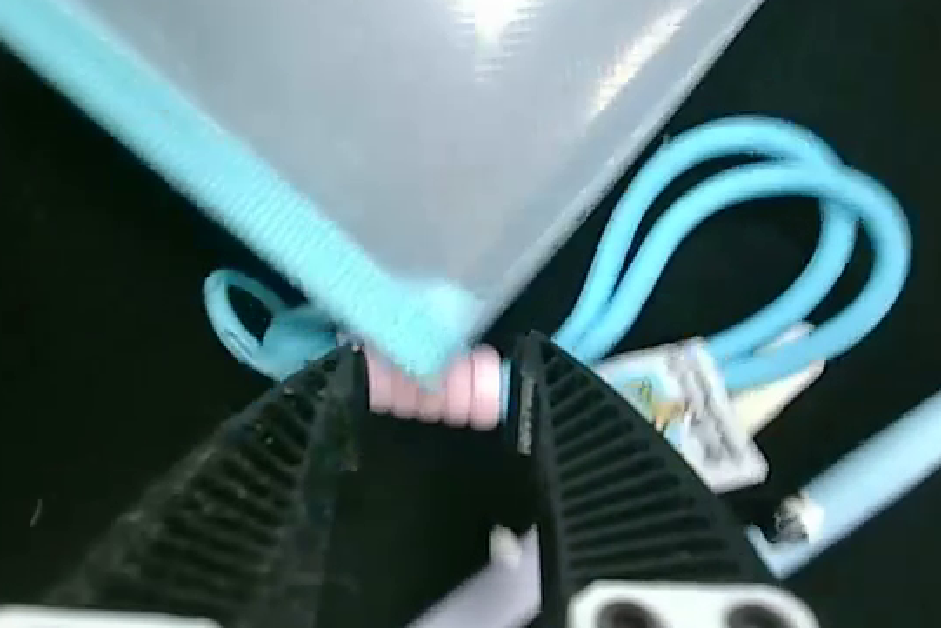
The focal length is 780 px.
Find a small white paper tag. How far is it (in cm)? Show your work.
Location: (674, 385)
Endpoints: (644, 352), (766, 476)
Apparent size = sqrt((766 - 644)^2 + (476 - 352)^2) = 174 px
True size ≈ 3.7 cm
Distance = focal length * true size / apparent size = 780 * 3.7 / 174 = 16.6 cm
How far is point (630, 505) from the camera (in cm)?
9.6
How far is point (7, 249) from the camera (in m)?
0.149
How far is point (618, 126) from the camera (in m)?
0.169
